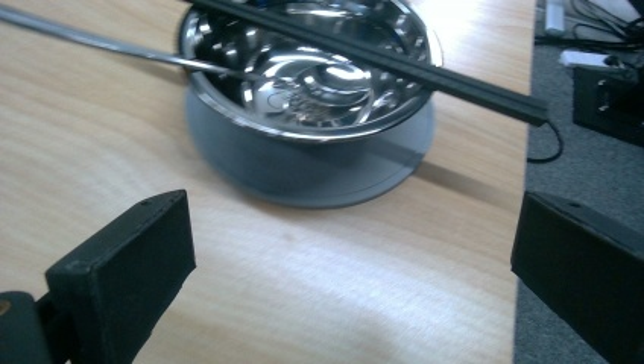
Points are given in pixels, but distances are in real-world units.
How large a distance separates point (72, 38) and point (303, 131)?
0.091 m

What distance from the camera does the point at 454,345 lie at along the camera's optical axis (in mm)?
150

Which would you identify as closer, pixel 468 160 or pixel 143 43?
pixel 468 160

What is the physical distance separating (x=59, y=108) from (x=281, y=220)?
0.151 metres

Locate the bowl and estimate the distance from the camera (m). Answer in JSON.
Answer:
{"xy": [310, 69], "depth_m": 0.205}

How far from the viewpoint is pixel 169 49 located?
0.229m

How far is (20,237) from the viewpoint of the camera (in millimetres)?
156

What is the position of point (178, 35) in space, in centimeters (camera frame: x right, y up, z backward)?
(-7.1, 7.3, -16.3)

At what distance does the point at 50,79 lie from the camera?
20.6cm

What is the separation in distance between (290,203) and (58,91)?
163 mm

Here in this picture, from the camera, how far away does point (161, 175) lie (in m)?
0.180

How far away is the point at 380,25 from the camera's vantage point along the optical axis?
0.673 ft

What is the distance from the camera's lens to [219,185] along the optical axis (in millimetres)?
180

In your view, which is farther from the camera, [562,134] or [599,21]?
[599,21]

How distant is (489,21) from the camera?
28.2cm

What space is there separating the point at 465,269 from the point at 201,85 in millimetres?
156

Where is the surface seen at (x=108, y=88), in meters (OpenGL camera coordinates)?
(-0.134, 0.059, -0.207)

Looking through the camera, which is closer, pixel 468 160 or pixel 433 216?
pixel 433 216
